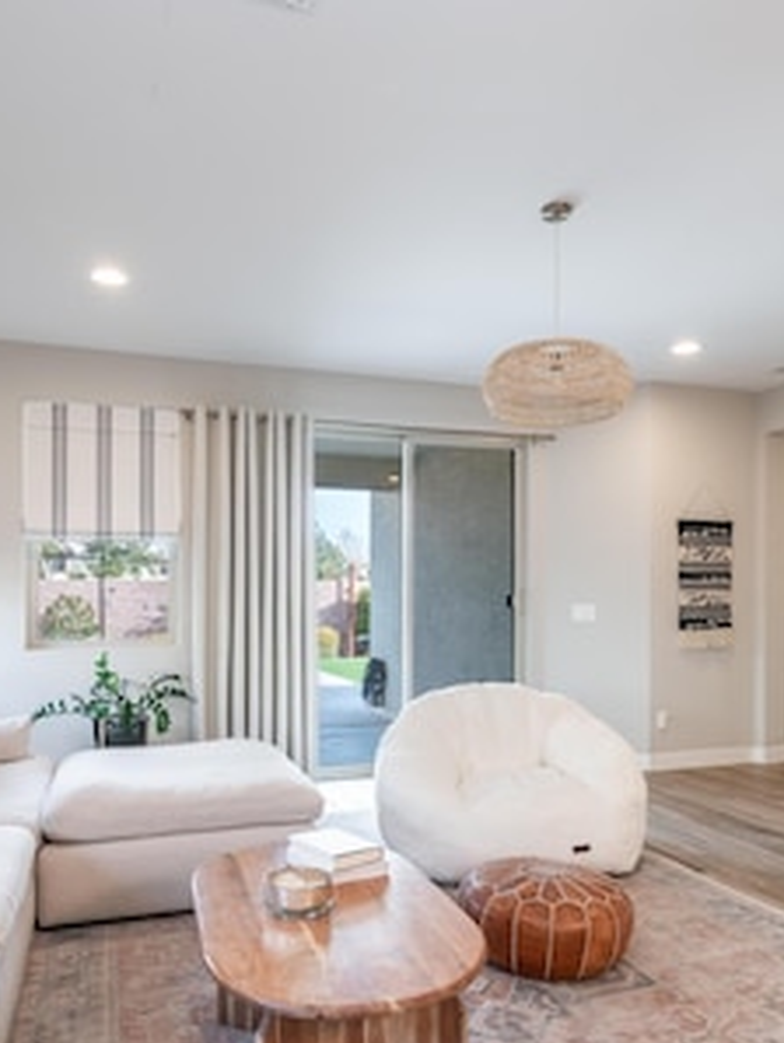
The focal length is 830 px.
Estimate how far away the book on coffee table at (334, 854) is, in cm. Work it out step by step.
Edge pixels: (287, 838), (384, 873)
Real size ≈ 28.1 cm
Size in the image = √((384 − 287)² + (873 − 838)²) = 103 px
Depth = focal length × real size / size in the image = 830 × 28.1 / 103 = 226.4 cm
